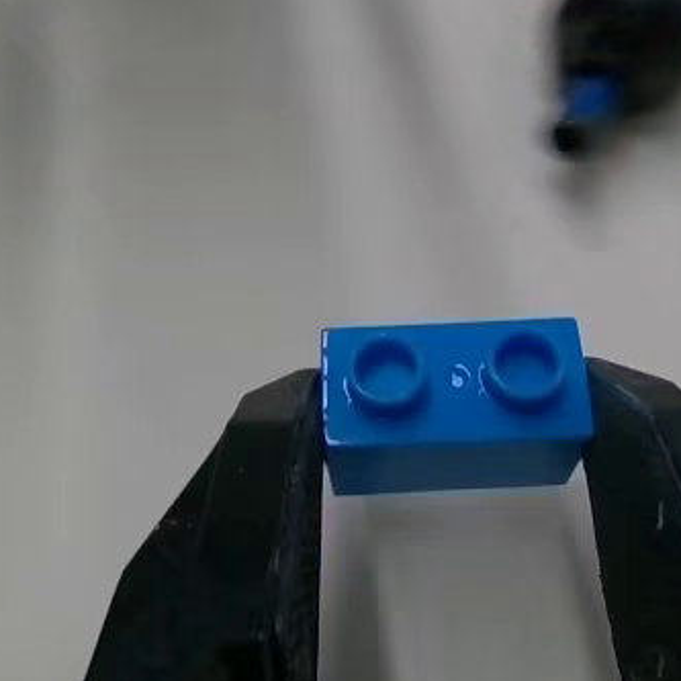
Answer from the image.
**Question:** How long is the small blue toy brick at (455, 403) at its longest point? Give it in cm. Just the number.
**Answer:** 3

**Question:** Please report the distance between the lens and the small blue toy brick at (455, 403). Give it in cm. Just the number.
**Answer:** 9

